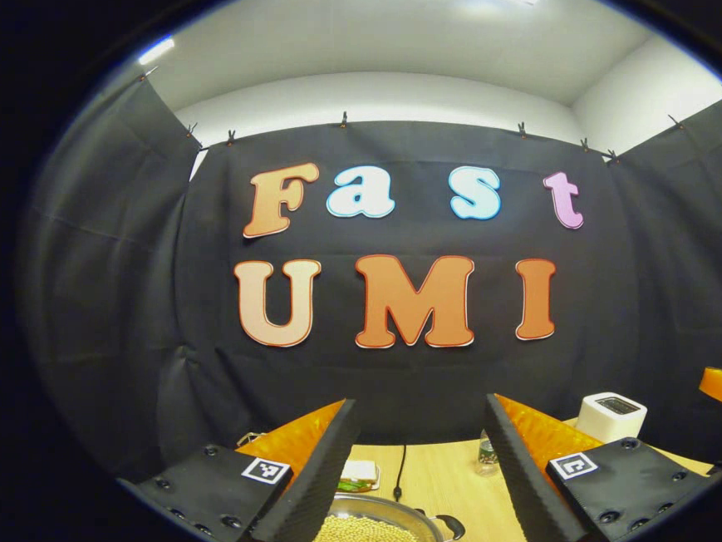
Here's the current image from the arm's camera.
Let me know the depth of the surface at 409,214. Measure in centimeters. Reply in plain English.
81.5 cm or so.
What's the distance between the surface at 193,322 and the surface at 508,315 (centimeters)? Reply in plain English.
I'd say 105.6 cm.
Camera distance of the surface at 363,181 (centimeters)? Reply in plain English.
That's 85.2 cm.
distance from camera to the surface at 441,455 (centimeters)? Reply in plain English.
Estimated at 57.2 cm.
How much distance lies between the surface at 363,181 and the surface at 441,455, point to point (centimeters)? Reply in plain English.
Straight line: 101.2 cm.
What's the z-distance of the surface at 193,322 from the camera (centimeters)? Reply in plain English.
The surface at 193,322 sits about 79.9 cm away.
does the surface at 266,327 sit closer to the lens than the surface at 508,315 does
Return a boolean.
False
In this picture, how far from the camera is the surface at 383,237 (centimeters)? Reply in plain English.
I'd estimate 80.1 cm.
